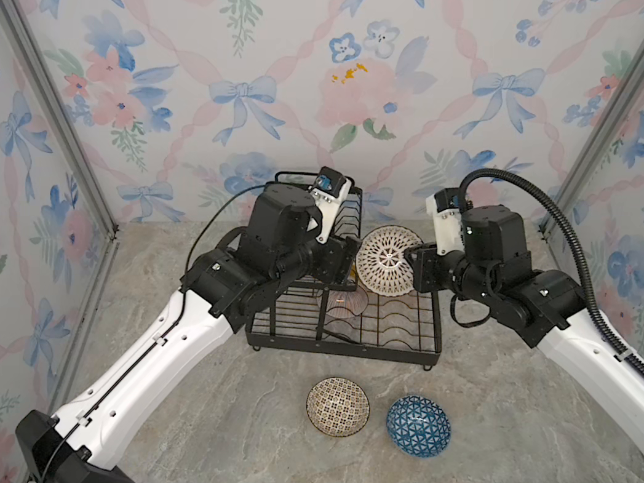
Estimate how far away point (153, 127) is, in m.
1.04
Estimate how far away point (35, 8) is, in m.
0.85
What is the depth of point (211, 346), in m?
0.48
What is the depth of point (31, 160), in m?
0.93
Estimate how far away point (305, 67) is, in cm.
94.5
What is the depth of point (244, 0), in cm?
84.8
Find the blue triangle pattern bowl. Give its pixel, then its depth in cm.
(417, 424), 88.3 cm
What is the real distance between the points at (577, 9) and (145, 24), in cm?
81.2
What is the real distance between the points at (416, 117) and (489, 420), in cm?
66.2
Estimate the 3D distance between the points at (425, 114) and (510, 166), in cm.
27.5
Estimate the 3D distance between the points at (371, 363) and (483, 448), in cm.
26.5
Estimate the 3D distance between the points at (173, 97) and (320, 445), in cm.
77.9
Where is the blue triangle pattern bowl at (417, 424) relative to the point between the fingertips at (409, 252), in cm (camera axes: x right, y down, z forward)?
4.6, 32.5, 12.6
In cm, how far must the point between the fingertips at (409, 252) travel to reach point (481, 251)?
20.3
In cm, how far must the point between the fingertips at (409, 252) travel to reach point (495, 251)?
22.0
